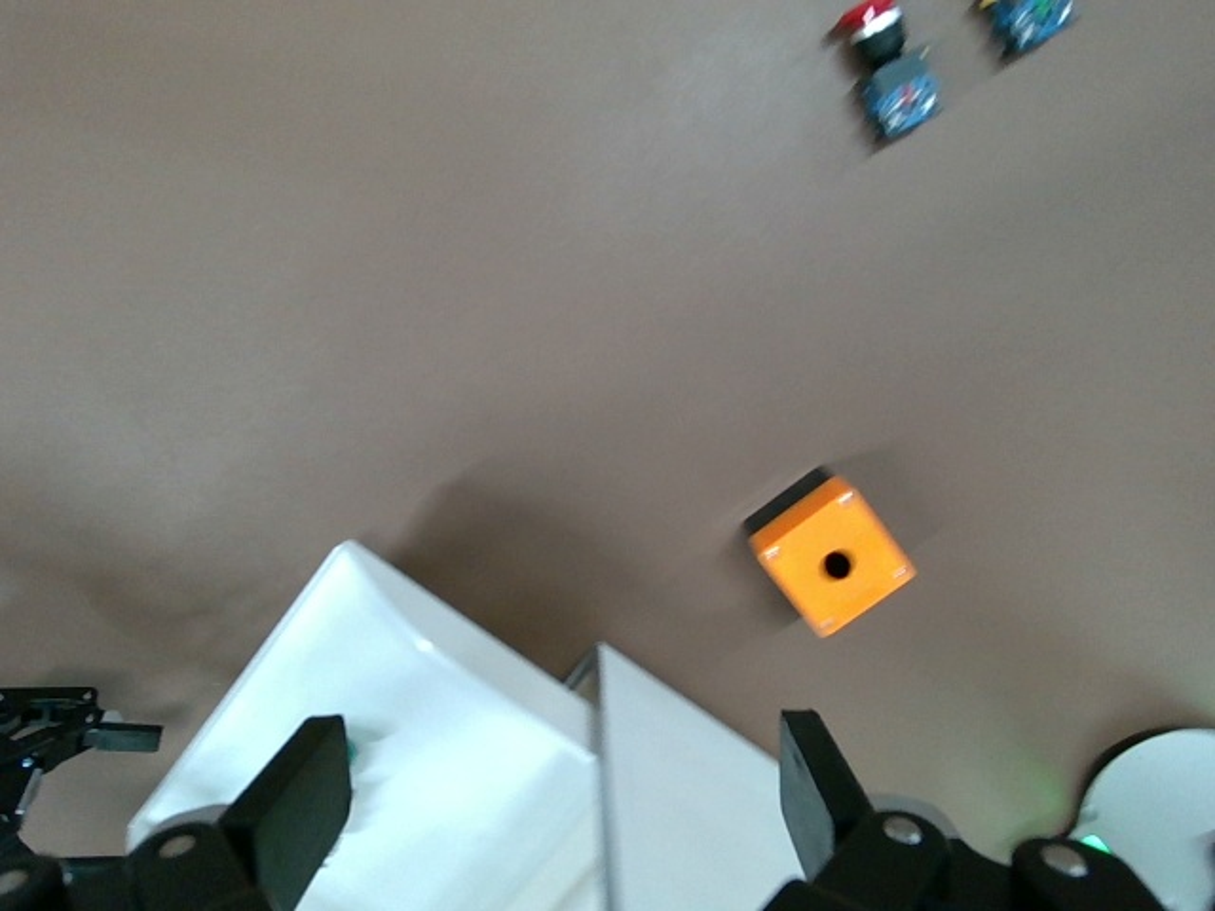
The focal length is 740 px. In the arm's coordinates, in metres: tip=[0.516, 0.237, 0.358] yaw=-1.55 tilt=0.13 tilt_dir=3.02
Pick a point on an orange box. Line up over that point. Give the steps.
Orange box: pixel (821, 541)
Spot straight below the gripper: (600, 419)
Error right in the image ≈ 0.142 m
Error up in the image ≈ -0.070 m
Image right, in the arm's axes = (cos(yaw), sin(yaw)) = (cos(-1.55), sin(-1.55)) = (0.021, -1.000)
Image up, in the arm's axes = (-sin(yaw), cos(yaw)) = (1.000, 0.021)
Move = error right × image right + error up × image up = 0.142 × (0.021, -1.000) + (-0.070) × (1.000, 0.021) = (-0.067, -0.143) m
Goal = tip + move = (0.516, 0.237) + (-0.067, -0.143) = (0.449, 0.094) m
Distance to move = √((-0.067)² + (-0.143)²) = 0.158 m
Lined up before the move (within 0.02 m)? 0.158 ≥ 0.02, so no
